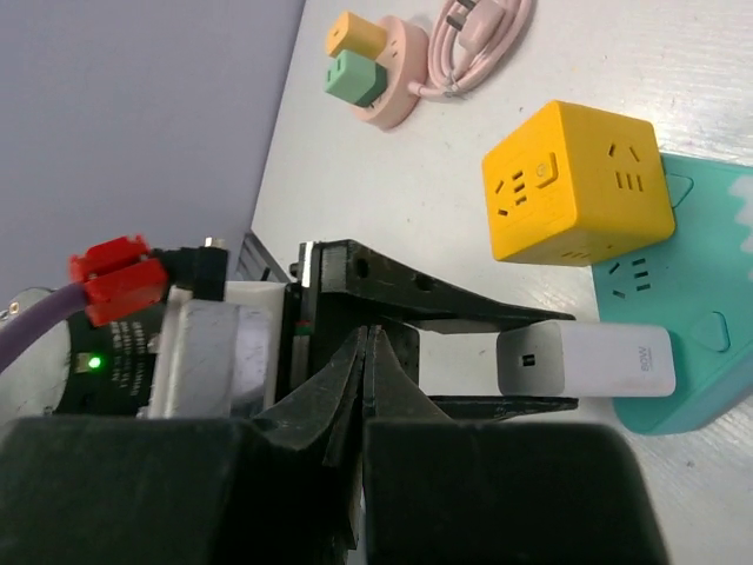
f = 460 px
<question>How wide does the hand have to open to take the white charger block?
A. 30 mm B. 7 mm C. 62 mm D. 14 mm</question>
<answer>A</answer>
